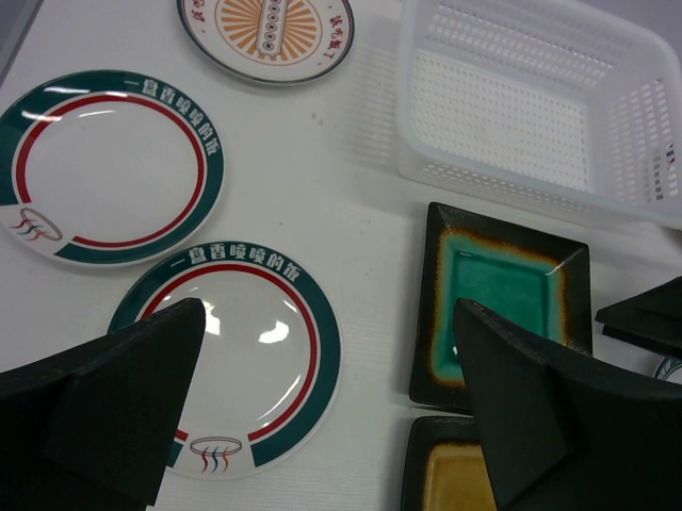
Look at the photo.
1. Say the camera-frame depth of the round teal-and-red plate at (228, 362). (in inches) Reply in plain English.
In this image, the depth of the round teal-and-red plate at (228, 362) is roughly 14.3 inches.
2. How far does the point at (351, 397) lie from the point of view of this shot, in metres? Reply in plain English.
The range from the camera to the point at (351, 397) is 0.382 metres.
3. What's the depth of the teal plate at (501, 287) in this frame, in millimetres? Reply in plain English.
The distance between the lens and the teal plate at (501, 287) is 449 millimetres.
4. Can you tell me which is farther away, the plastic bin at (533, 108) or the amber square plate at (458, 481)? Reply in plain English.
Of the plastic bin at (533, 108) and the amber square plate at (458, 481), the more distant from the viewpoint is the plastic bin.
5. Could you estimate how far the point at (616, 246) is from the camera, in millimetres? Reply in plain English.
In camera coordinates, the point at (616, 246) has a depth of 516 millimetres.
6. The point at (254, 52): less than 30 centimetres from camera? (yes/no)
No
